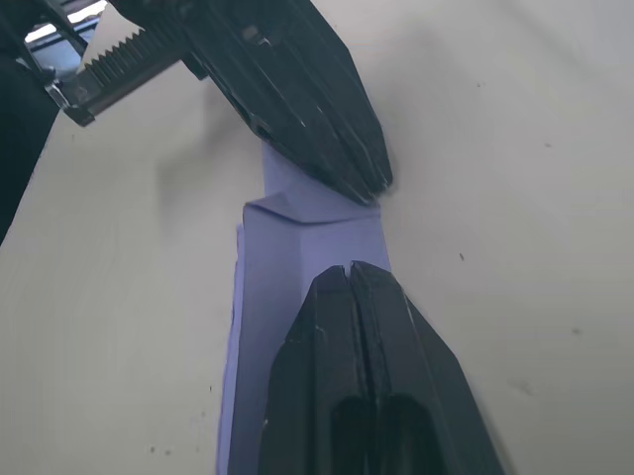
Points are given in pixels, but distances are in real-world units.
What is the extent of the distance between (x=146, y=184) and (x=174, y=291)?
0.06 meters

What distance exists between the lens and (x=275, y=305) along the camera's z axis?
0.329ft

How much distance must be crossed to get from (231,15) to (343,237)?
0.07 meters

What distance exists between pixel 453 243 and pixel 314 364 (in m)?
0.06

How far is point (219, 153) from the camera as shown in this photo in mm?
151

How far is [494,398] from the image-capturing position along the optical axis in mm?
82

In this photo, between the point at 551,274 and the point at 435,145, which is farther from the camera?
the point at 435,145

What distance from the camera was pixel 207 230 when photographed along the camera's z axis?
0.424ft

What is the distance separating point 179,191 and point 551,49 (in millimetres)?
143

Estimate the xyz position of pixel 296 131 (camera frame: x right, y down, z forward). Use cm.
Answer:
(-0.6, -2.9, 10.7)

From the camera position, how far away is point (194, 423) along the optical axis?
0.305 feet

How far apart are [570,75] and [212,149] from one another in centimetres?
12.9

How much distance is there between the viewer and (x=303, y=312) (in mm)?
75

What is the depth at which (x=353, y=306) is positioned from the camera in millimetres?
74

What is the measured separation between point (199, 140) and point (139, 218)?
0.04 meters

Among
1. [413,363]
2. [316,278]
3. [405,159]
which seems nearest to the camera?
[413,363]

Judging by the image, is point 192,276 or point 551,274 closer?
point 551,274

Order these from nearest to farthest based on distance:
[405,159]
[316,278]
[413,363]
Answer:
[413,363] < [316,278] < [405,159]

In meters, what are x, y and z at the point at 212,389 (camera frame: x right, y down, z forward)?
(-0.026, 0.038, 0.095)

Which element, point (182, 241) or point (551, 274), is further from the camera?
point (182, 241)

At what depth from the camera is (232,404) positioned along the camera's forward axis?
3.53 inches

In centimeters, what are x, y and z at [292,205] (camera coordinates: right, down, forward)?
(-0.7, -0.9, 11.8)

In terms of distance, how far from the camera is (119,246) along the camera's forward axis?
0.14m
